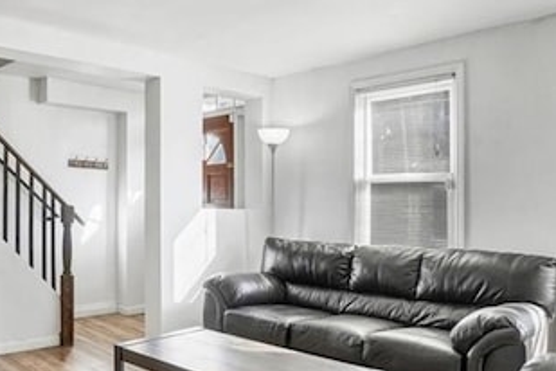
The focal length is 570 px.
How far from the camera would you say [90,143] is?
6.12 metres

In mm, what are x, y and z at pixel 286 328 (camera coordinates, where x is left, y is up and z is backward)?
(-48, -936, -3661)

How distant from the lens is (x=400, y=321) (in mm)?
3806

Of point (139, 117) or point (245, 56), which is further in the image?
point (139, 117)

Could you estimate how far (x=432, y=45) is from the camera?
450cm

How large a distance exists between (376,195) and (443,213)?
22.7 inches

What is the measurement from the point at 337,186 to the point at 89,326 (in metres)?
2.82

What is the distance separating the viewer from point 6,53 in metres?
3.74

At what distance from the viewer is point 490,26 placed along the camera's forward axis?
4166 mm

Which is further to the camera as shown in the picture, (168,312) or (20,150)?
(20,150)

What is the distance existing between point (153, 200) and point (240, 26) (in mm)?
1559

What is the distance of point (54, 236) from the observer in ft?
17.7

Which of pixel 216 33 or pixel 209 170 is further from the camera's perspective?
pixel 209 170

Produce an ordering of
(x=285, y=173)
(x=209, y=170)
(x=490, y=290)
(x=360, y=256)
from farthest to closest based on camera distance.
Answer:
(x=209, y=170), (x=285, y=173), (x=360, y=256), (x=490, y=290)

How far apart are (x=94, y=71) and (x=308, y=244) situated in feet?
7.14

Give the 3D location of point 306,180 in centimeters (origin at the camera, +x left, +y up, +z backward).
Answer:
(-24, 3, -523)

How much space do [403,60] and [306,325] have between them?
227 centimetres

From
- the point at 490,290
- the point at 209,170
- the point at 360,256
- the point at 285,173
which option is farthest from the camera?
the point at 209,170

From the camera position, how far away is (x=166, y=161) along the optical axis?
4616mm

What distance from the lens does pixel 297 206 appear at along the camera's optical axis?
17.3 feet

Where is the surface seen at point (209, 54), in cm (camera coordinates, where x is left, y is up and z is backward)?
(58, 106, -470)

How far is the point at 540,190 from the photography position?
13.0ft

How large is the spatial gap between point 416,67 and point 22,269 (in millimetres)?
3558
